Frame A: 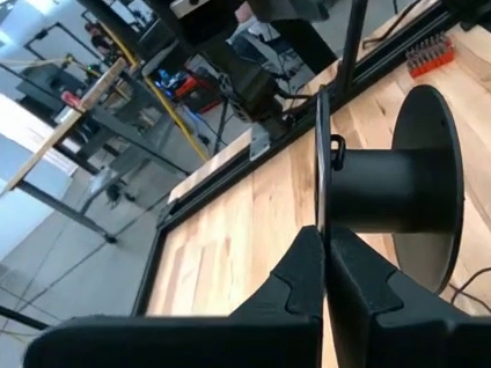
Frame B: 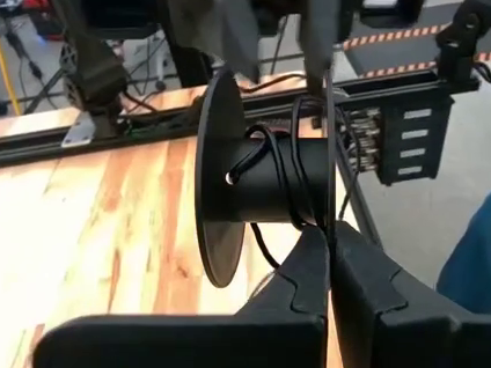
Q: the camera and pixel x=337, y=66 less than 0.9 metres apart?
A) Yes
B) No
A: B
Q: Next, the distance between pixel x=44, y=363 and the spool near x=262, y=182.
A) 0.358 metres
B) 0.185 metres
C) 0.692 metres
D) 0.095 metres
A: D
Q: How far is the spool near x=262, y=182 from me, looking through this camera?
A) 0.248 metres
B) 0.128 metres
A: B
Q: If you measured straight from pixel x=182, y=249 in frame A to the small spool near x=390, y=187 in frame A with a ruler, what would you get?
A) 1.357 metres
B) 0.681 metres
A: B
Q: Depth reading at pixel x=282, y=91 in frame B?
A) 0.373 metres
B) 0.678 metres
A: B
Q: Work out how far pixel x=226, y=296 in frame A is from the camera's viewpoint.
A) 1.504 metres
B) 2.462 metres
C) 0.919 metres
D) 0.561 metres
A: D
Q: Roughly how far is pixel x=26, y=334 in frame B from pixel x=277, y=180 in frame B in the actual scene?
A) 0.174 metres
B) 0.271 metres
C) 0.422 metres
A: C
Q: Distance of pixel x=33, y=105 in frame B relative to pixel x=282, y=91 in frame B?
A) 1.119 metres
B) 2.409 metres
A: B
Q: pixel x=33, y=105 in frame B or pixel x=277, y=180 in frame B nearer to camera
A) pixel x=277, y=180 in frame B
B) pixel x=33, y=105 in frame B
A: A
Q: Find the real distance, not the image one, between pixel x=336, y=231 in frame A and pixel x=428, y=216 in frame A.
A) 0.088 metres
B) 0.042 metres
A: B
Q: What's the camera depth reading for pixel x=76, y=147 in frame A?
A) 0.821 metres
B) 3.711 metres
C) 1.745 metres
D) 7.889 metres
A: B
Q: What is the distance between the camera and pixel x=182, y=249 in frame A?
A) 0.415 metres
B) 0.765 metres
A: B
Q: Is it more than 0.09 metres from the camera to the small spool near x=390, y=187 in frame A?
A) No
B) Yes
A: B
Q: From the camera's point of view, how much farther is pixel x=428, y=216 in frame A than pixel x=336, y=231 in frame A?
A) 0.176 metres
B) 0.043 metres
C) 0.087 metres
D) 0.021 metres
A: D
